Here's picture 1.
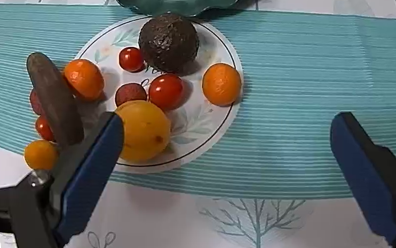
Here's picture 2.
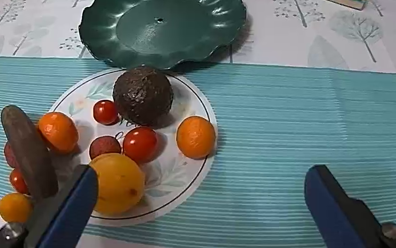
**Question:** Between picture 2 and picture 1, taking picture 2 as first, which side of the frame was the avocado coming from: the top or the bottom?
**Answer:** The bottom.

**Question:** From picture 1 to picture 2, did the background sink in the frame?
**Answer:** Yes.

